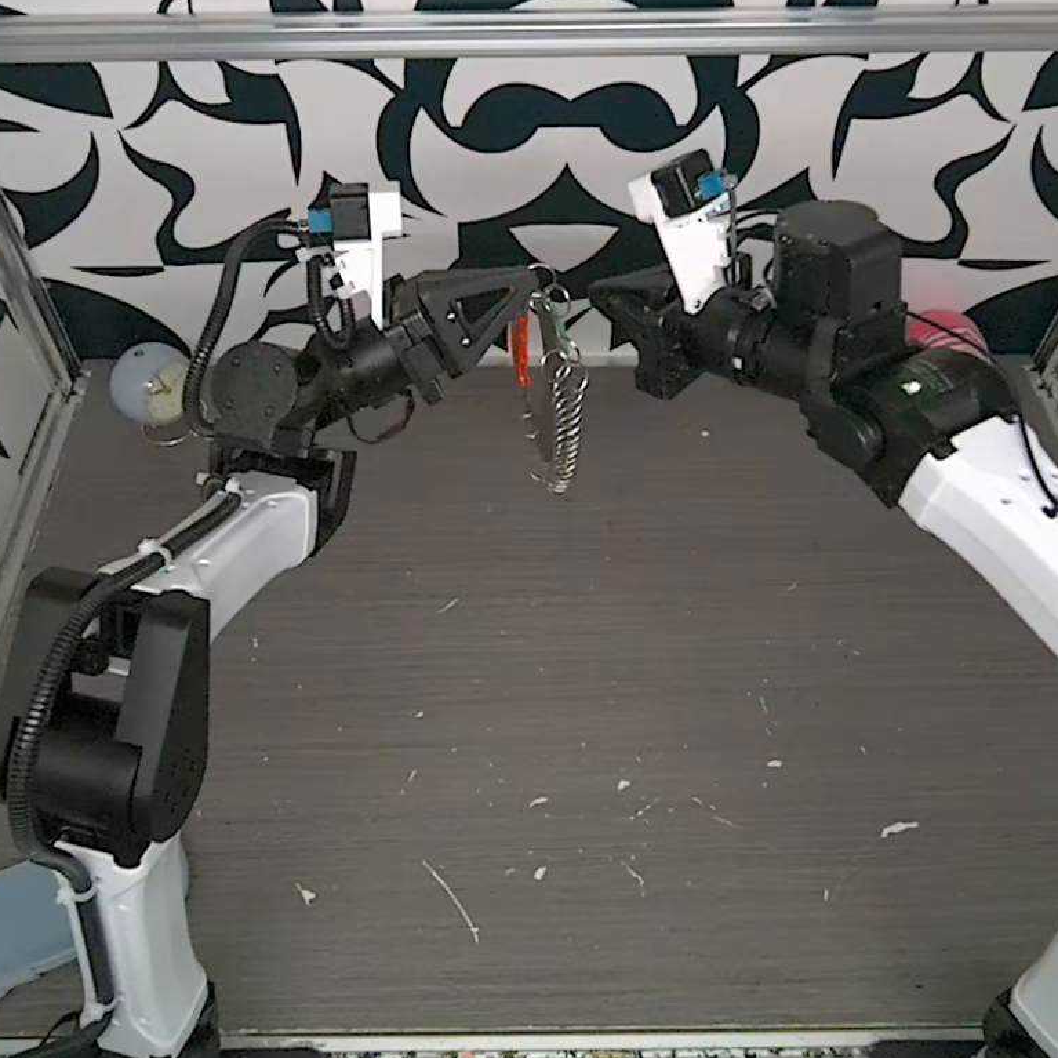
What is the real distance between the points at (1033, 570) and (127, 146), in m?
0.936
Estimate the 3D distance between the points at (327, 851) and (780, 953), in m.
0.377
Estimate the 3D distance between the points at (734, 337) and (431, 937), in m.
0.533
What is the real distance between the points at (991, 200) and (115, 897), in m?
1.059
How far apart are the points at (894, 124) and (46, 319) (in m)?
0.956
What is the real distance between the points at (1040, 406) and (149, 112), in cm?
104.8
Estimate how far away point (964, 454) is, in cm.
53.9
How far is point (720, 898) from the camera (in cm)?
85.7
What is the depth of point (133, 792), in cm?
51.1
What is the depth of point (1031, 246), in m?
1.162
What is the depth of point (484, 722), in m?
0.954
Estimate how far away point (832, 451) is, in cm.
58.6
